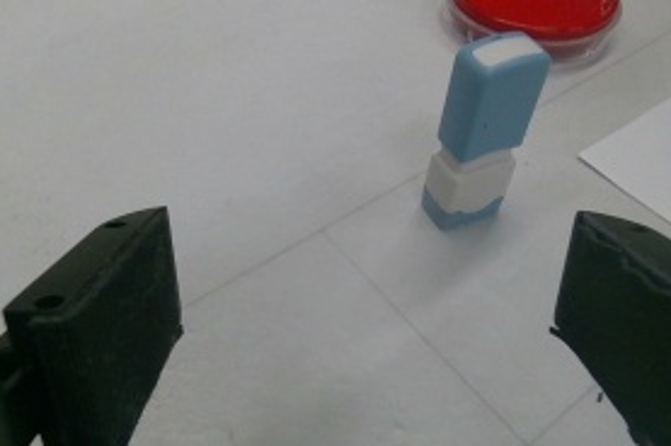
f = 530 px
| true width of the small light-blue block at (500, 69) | 2.3 centimeters |
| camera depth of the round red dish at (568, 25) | 22.4 centimeters |
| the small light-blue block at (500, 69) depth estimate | 13.2 centimeters |
